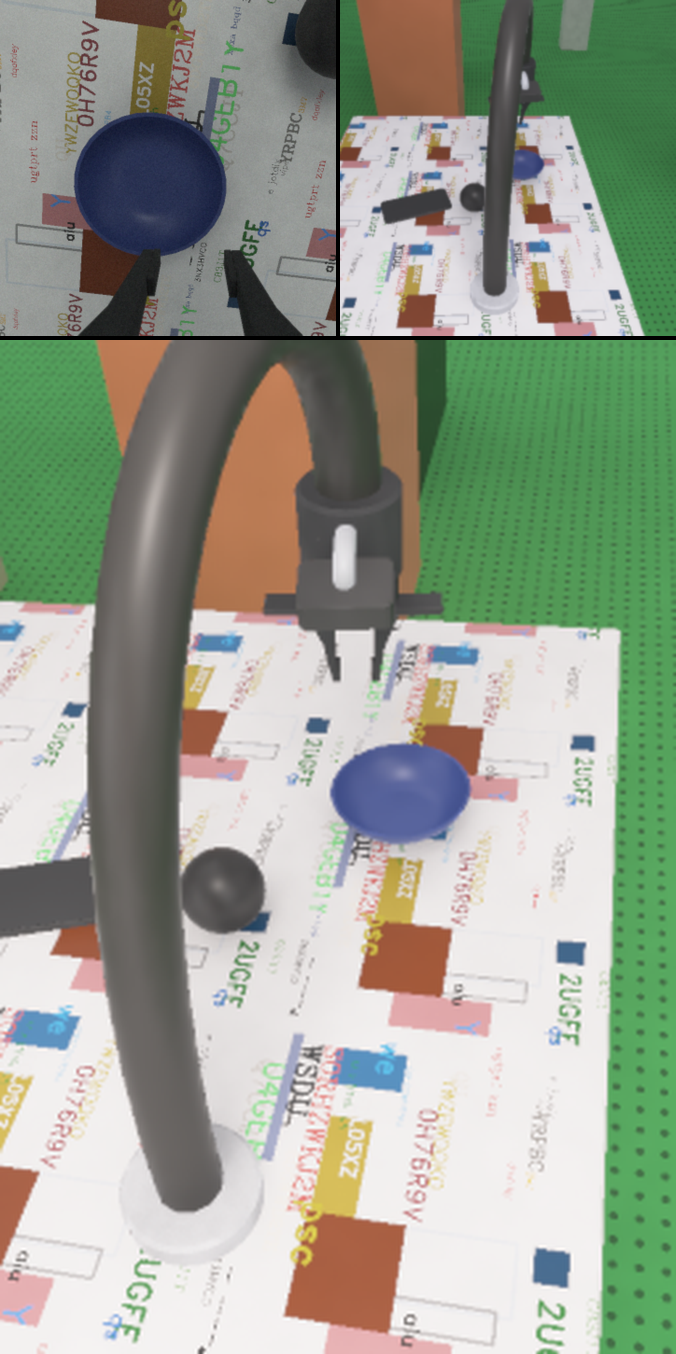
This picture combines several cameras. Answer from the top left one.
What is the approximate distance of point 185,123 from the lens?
0.745 feet

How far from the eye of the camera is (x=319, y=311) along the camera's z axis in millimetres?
302

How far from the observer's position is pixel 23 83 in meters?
0.256

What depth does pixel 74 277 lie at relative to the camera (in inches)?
11.92

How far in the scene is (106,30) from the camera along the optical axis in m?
0.242

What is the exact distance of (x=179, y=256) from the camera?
29.2 centimetres

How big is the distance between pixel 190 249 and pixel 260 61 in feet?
0.566

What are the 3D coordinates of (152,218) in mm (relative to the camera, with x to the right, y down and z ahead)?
(-13, 44, 275)

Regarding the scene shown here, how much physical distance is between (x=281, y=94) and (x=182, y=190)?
113mm

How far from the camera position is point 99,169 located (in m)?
0.258

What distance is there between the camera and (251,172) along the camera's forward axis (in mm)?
267

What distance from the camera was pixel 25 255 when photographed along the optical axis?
0.298 metres

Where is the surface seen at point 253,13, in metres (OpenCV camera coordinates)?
(0.065, -0.116, 0.233)

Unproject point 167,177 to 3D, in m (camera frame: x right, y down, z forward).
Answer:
(0.000, 0.008, 0.267)
